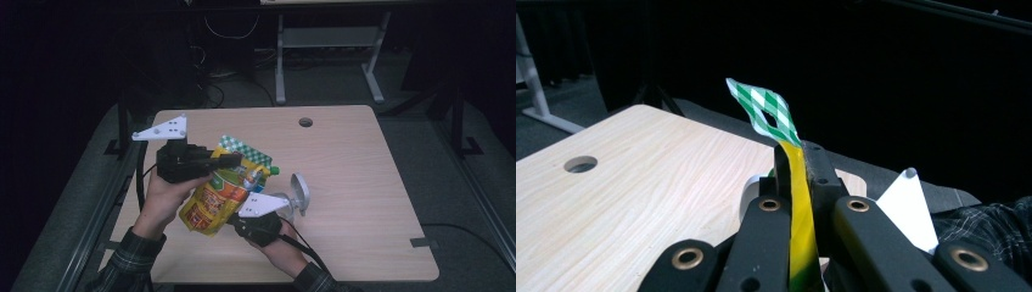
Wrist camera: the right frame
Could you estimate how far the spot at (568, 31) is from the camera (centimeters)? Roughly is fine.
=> 201 centimeters
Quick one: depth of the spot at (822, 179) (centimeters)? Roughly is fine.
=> 9 centimeters
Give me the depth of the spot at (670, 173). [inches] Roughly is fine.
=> 19 inches
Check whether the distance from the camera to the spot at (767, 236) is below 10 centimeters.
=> yes
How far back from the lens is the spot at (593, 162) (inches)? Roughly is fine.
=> 20 inches
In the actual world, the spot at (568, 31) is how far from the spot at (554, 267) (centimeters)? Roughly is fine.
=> 237 centimeters
